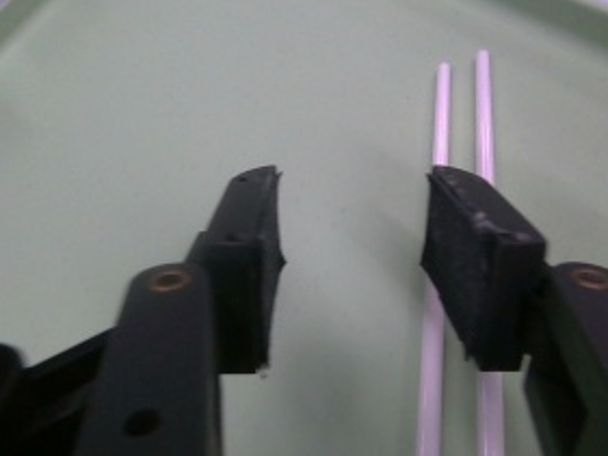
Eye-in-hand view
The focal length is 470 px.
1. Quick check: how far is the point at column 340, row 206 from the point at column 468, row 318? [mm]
Roughly 68 mm in a straight line.
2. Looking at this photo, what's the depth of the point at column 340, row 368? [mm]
About 128 mm.
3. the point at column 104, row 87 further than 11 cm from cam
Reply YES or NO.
YES
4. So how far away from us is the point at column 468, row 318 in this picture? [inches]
Around 3.3 in.
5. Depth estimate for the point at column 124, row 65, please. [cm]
About 20.5 cm.
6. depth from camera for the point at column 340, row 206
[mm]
The depth is 145 mm.
